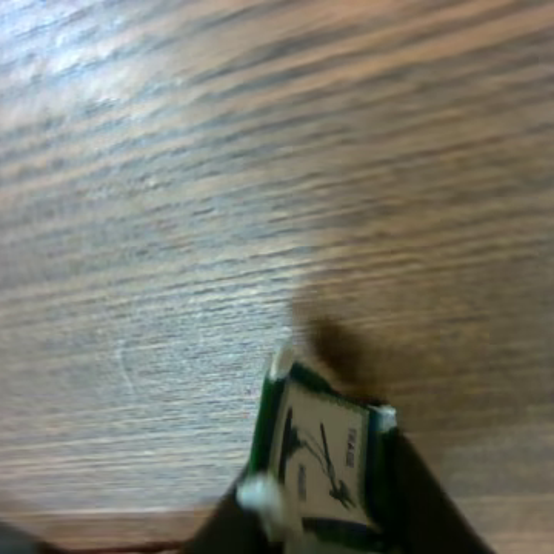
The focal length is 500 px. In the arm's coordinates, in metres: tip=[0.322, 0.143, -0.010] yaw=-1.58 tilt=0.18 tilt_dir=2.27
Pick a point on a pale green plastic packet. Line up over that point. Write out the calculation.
Pale green plastic packet: at (313, 487)
Going straight down, the gripper lands at: (339, 440)
Offset right in the image ≈ 0.000 m
Offset up in the image ≈ 0.018 m, after correcting for the viewing angle (in raw pixels, the point is below the landing spot)
Image right, in the arm's axes = (cos(yaw), sin(yaw)) = (cos(-1.58), sin(-1.58)) = (-0.009, -1.000)
Image up, in the arm's axes = (-sin(yaw), cos(yaw)) = (1.000, -0.009)
Move = offset right × image right + offset up × image up = 0.000 × (-0.009, -1.000) + 0.018 × (1.000, -0.009) = (0.018, 0.000) m
Target = tip + move = (0.322, 0.143) + (0.018, 0.000) = (0.340, 0.143) m
Length of the move = √(0.018² + 0.000²) = 0.018 m
Lined up before the move (within 0.02 m)? 0.018 < 0.02, so yes
